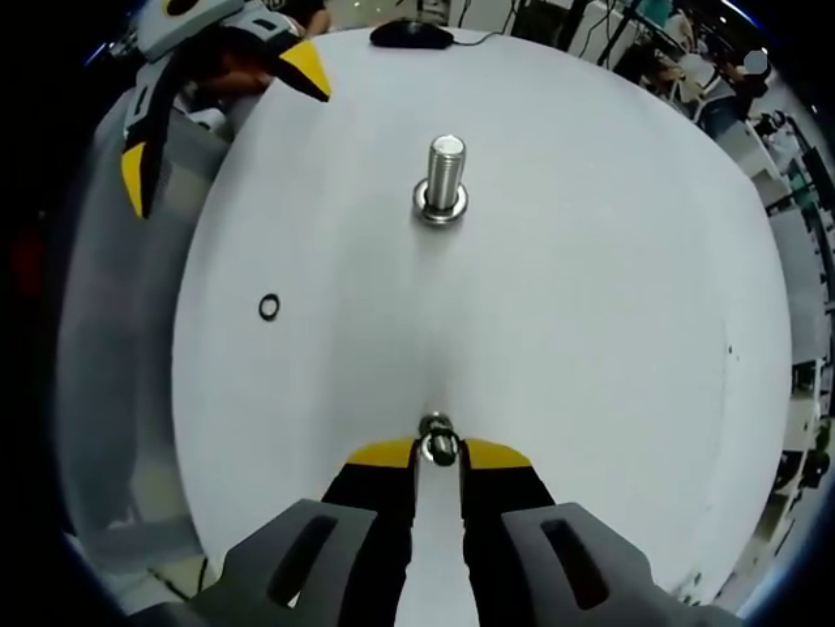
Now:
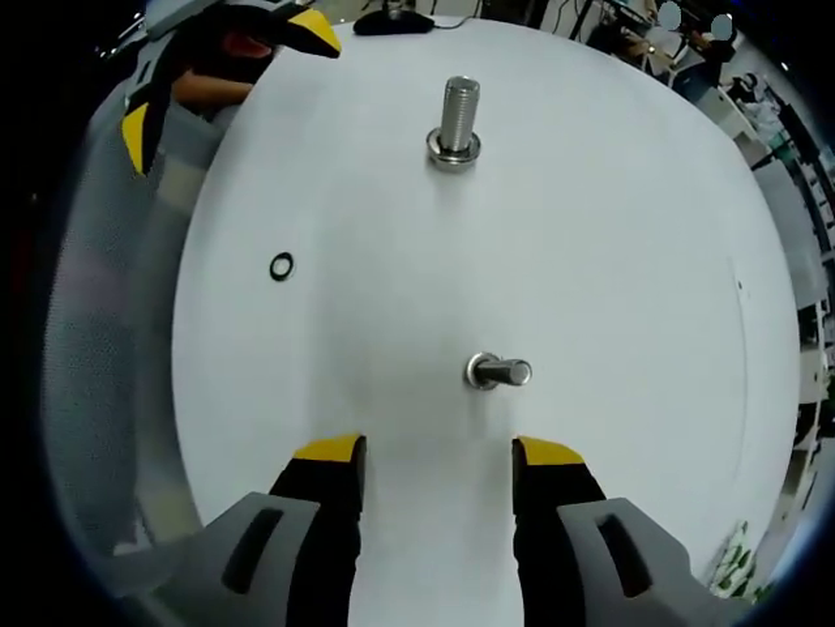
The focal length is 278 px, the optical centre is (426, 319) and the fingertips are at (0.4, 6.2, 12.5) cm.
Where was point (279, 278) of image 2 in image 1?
[267, 318]
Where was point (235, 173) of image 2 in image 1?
[235, 197]
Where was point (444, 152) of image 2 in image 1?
[429, 208]
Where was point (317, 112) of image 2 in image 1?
[315, 143]
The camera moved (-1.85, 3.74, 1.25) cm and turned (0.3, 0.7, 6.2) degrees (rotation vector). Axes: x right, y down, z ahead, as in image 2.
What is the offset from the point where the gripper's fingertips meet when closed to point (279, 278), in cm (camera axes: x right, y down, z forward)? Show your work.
In image 1: (267, 318)
Lens distortion: too large to triangulate
Depth by eye ≈ 15.2 cm
Right of the camera ≈ -9.0 cm
Down from the camera ≈ -2.6 cm
Offset = (right, down, depth) - fingertips = (-9.0, -2.6, 15.2) - (0.4, 6.2, 12.5) = (-9.4, -8.8, 2.7) cm
Between the fingers? no
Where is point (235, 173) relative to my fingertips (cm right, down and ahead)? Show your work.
In image 1: (235, 197)
Lens distortion: too large to triangulate
Depth by eye ≈ 16.8 cm
Right of the camera ≈ -16.1 cm
Down from the camera ≈ -12.4 cm
Offset = (right, down, depth) - fingertips = (-16.1, -12.4, 16.8) - (0.4, 6.2, 12.5) = (-16.5, -18.6, 4.3) cm
Between the fingers? no
